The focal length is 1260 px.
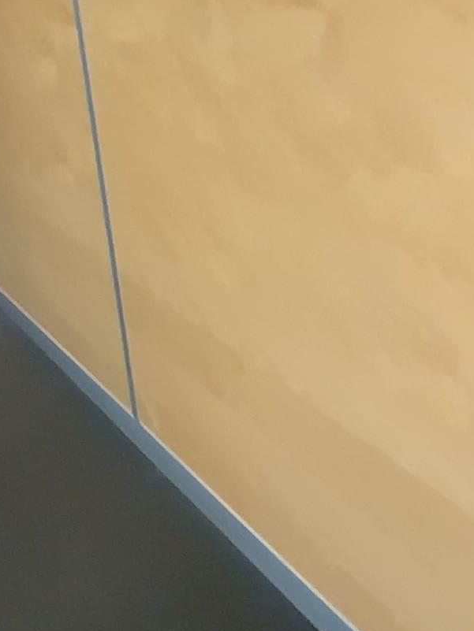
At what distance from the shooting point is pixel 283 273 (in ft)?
7.18

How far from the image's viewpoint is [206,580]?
8.64ft

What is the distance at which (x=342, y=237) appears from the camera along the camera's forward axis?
1.97 m

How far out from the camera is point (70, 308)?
344cm

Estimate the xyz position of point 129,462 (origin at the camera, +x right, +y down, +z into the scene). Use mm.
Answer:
(-264, 357, 3143)

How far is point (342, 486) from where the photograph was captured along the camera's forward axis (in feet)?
7.20

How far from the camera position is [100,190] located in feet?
9.68

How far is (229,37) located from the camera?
213 centimetres

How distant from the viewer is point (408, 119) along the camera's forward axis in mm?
1704

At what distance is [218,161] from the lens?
2311 mm
